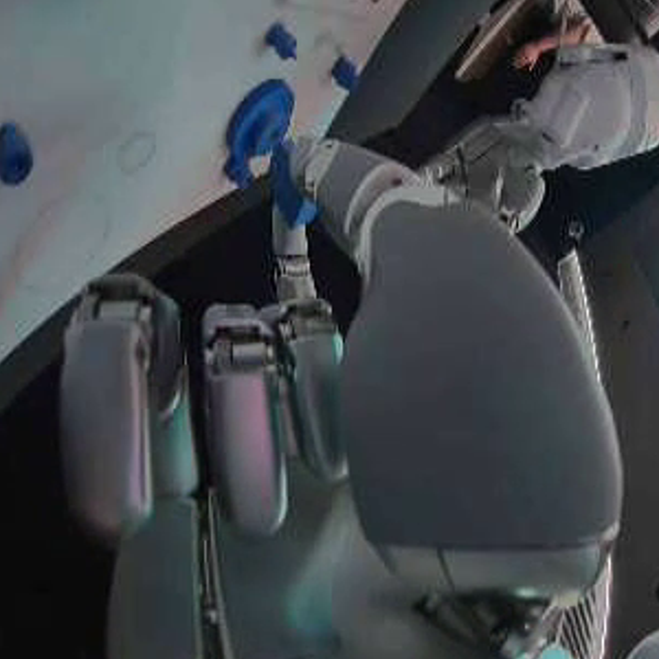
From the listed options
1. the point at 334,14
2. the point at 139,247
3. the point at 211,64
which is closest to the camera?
the point at 211,64

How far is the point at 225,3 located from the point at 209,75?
3.8cm

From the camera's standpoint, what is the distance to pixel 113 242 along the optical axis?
0.170 metres

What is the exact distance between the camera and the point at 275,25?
5.33 inches

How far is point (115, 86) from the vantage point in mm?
92

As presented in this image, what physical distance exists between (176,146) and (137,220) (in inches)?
2.13

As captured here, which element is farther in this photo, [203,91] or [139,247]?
[139,247]

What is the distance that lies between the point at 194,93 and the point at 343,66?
0.486 ft

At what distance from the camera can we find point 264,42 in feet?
0.468

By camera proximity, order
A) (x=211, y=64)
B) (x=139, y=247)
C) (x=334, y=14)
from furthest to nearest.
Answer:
(x=139, y=247)
(x=334, y=14)
(x=211, y=64)

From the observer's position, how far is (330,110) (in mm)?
305

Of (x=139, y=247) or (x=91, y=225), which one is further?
(x=139, y=247)

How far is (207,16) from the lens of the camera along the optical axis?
0.327 feet

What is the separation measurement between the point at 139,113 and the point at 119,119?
11 mm

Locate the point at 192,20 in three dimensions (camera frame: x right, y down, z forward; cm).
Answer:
(-6.6, -10.8, 9.6)

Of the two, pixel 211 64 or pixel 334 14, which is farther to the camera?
pixel 334 14

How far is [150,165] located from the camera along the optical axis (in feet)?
0.497

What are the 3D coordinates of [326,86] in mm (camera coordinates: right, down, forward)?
(-6, -187, 246)

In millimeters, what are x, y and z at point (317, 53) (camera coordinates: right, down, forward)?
(-13, -171, 190)

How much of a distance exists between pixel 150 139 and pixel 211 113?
45 mm

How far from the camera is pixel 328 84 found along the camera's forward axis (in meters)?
0.246

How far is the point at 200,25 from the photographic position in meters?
0.101

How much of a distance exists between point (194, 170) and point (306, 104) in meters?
0.123
